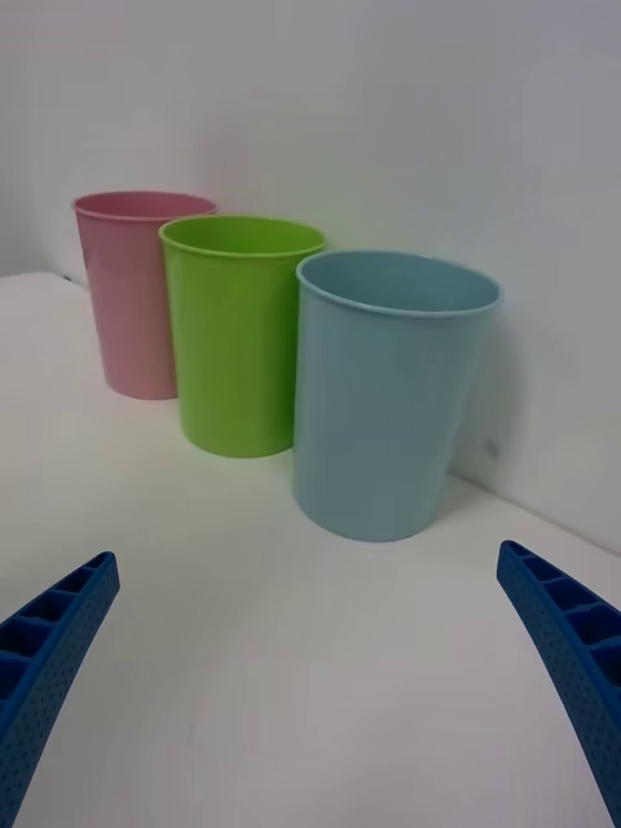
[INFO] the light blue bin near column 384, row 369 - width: 13.8 cm
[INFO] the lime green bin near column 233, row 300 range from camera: 45.1 cm
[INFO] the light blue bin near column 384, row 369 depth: 36.5 cm
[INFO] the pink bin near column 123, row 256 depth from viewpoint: 54.1 cm
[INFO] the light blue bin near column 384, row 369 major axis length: 26.1 cm
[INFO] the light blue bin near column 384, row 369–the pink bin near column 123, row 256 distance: 33.6 cm
